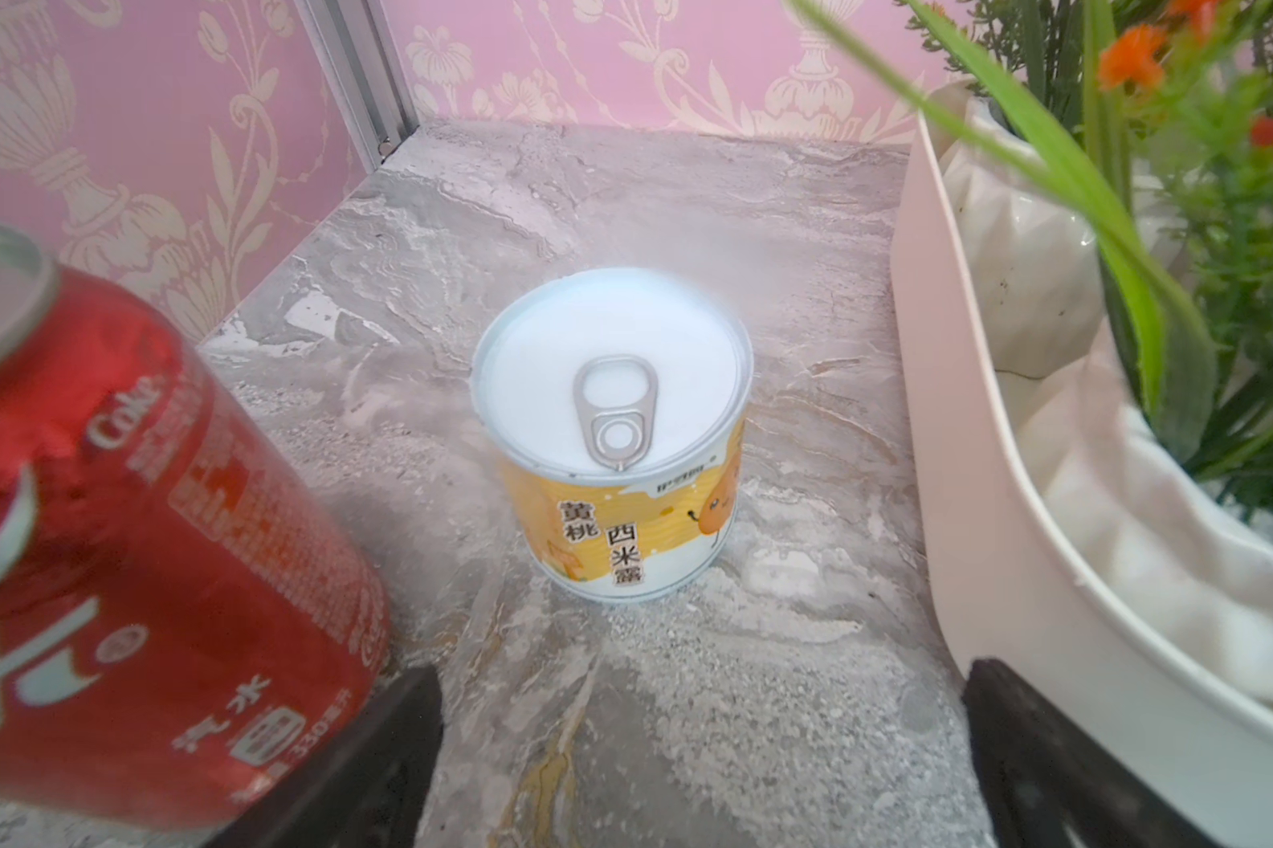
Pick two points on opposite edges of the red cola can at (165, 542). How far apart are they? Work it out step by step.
Real span ≈ 9.8 cm
Edges: (165, 320), (165, 827)
Apparent span = 827 - 320 = 507 px
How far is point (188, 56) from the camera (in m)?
0.28
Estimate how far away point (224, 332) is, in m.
0.24
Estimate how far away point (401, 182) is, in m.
0.32
